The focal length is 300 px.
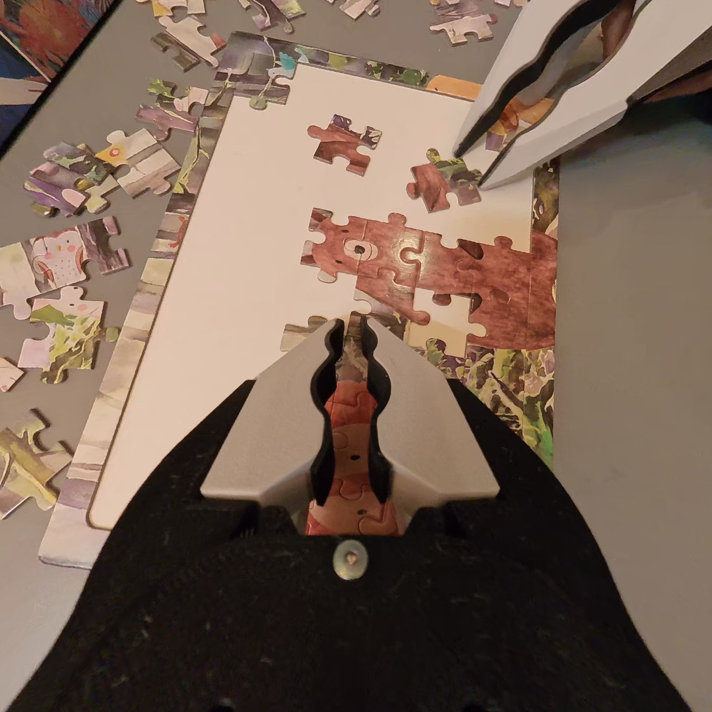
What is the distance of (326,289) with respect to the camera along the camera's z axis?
0.158 m

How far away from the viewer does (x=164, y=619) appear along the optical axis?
4.3 cm

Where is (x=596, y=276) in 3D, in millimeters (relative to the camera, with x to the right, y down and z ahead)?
(138, -45, 171)

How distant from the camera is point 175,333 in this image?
0.147 metres

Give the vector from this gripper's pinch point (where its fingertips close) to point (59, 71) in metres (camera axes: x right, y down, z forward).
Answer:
(-0.172, -0.150, 0.020)

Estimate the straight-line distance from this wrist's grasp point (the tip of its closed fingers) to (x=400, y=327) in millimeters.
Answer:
24

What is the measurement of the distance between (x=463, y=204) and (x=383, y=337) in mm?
113

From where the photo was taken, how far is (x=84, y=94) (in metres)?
0.172

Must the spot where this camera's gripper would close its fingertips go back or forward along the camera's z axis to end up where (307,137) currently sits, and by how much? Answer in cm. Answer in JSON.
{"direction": "forward", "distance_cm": 2.5}

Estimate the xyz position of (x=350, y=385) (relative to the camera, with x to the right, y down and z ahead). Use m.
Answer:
(-0.002, 0.015, 0.148)

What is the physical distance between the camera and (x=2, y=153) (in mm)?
160

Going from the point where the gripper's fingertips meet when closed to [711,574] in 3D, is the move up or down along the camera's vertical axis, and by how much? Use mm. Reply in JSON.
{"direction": "down", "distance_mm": 117}

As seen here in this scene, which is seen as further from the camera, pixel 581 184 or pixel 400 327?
pixel 581 184

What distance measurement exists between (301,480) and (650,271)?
0.743ft

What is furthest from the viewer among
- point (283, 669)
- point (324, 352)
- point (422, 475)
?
point (324, 352)

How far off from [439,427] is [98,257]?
18.3 centimetres

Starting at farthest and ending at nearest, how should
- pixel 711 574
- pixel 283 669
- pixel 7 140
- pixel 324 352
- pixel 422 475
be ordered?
pixel 7 140, pixel 711 574, pixel 324 352, pixel 422 475, pixel 283 669

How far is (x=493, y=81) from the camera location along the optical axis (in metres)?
0.154

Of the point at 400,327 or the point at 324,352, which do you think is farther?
the point at 400,327

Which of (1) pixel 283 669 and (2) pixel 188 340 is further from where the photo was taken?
(2) pixel 188 340

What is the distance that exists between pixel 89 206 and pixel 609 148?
310mm

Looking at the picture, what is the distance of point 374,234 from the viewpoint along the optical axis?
0.167m

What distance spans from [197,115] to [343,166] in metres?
0.091

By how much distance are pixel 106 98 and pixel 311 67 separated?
12.1 centimetres

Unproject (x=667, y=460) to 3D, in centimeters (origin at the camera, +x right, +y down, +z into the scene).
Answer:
(15.8, 5.3, 15.1)

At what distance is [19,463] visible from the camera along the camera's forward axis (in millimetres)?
129

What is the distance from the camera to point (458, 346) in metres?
0.156
